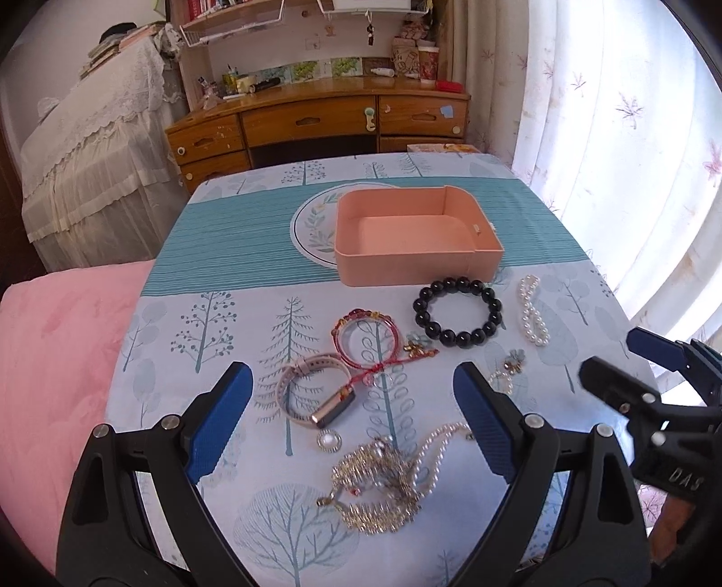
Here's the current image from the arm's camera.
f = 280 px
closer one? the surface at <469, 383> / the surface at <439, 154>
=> Pretty sure it's the surface at <469, 383>.
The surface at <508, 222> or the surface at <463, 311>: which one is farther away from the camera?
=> The surface at <508, 222> is further.
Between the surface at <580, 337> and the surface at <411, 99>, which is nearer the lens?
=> The surface at <580, 337>.
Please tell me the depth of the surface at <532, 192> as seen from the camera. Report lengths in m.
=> 0.426 m from the camera.
